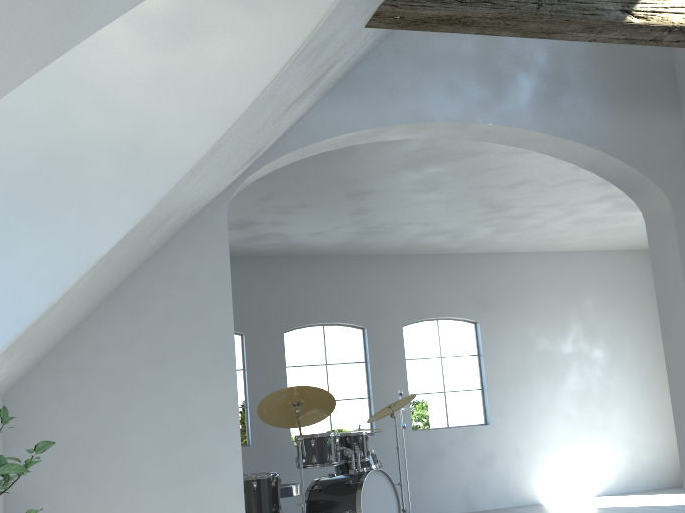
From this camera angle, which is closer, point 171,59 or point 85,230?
point 171,59

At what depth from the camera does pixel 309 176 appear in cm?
673

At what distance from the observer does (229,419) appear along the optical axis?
4.09m

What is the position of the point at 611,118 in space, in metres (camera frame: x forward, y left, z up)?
(5.07, -1.54, 0.79)

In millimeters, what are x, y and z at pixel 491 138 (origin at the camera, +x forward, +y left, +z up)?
(5033, -849, 672)

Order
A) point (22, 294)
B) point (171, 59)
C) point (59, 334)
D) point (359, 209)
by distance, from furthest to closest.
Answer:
point (359, 209)
point (59, 334)
point (22, 294)
point (171, 59)

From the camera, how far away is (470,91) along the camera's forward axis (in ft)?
15.9

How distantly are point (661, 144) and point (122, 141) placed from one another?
350 cm

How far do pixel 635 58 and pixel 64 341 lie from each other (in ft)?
11.7

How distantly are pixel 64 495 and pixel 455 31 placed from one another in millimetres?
2565

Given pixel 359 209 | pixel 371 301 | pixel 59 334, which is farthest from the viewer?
pixel 371 301

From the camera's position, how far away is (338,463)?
7.14 m

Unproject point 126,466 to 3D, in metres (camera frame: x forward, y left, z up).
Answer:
(3.92, 0.96, -0.93)

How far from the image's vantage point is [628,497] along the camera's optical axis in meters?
9.87

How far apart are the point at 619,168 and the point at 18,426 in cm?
349

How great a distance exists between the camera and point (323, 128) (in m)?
4.53

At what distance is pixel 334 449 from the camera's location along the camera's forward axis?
23.4 ft

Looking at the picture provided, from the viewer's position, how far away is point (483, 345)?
10.2m

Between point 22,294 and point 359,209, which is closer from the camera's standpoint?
point 22,294

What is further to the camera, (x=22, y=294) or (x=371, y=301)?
(x=371, y=301)

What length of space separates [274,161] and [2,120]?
194 cm

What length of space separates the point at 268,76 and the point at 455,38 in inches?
95.0

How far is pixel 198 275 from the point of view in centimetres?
418
